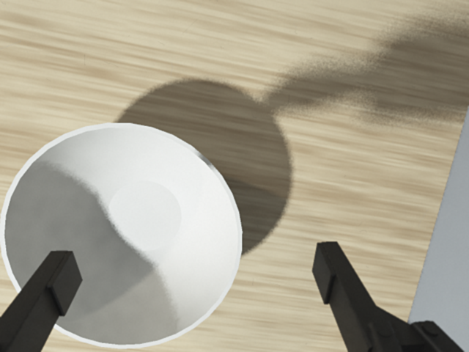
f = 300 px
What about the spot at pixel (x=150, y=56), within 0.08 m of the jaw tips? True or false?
False.
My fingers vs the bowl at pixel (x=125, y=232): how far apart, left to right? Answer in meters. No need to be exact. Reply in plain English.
Roughly 0.08 m left for the bowl.
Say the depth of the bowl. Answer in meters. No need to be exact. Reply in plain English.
Around 0.27 m.
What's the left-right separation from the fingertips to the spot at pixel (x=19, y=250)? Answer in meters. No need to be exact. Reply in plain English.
0.13 m left, approximately.
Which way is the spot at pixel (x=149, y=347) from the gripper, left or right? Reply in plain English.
I'm going with left.
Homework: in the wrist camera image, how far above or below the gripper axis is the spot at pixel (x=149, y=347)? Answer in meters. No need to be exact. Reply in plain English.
The spot at pixel (x=149, y=347) is 0.19 m down.
